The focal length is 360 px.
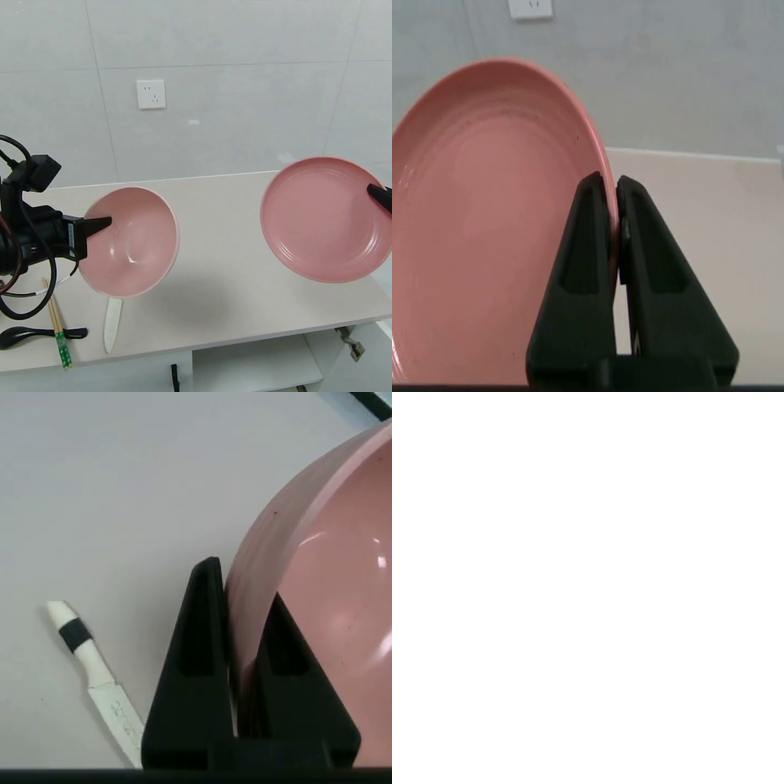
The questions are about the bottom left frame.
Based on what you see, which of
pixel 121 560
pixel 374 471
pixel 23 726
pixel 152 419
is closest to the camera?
pixel 374 471

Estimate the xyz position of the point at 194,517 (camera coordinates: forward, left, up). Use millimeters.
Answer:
(469, 2, 91)

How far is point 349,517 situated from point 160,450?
0.42m

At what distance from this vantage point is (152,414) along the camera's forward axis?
1.822 ft

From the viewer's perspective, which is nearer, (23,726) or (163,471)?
(23,726)

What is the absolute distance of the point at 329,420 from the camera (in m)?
0.65

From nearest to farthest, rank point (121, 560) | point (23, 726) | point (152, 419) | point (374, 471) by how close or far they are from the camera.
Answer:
point (374, 471) < point (23, 726) < point (121, 560) < point (152, 419)

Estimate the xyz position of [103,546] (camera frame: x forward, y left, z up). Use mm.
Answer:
(419, 108, 48)

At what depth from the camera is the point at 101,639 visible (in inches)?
14.37

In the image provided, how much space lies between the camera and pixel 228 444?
0.56m

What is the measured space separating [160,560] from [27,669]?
7.15 inches

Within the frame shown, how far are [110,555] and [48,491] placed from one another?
0.387ft

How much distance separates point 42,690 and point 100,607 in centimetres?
9.8

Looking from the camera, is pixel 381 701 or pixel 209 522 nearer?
pixel 381 701

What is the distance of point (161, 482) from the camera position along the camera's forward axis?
489mm

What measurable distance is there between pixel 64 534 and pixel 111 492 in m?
0.09

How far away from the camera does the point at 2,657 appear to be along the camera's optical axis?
338 millimetres

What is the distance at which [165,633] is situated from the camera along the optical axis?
383 mm

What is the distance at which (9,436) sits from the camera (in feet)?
1.55

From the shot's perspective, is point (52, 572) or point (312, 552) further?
point (52, 572)

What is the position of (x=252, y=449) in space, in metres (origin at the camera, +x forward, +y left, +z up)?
(0.564, -0.088, 0.218)

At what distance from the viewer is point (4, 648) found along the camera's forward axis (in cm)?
34.2

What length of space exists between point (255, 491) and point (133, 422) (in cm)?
21.0
